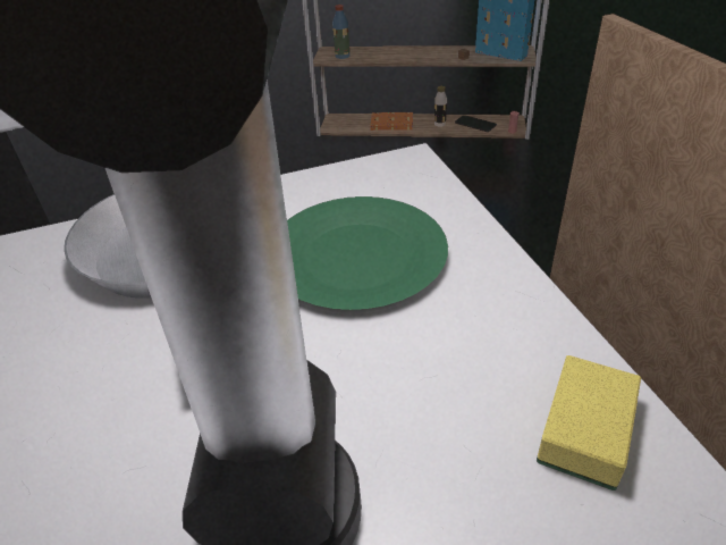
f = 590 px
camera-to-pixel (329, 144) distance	93.2 inches
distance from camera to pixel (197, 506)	15.9 inches
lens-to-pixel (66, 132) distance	8.8 inches
